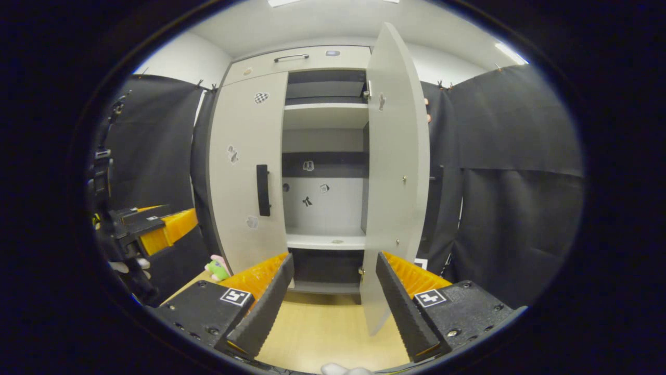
closer to viewer the surface at (338, 66) vs the surface at (449, 99)	surface at (338, 66)
depth reading for the surface at (214, 115) (millimeters)	375
distance the surface at (362, 172) to the surface at (338, 66) (millimeters)	507
farther from lens, the surface at (401, 267) or the surface at (240, 294)	surface at (401, 267)
the surface at (404, 148) depth estimate (millimeters)	203
viewer distance to the surface at (362, 172) (millimeters)	734
spatial distance the surface at (401, 267) to the surface at (404, 148) (millimeters)	167
